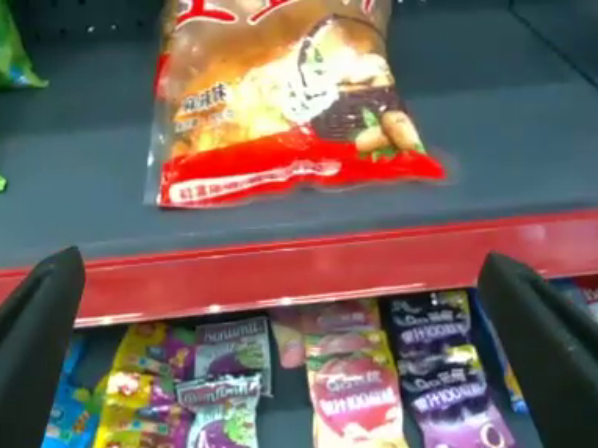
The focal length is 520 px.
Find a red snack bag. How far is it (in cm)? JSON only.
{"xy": [288, 94], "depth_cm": 29.2}
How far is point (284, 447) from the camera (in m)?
0.62
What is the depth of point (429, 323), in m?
0.70
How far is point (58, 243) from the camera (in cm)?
29.6
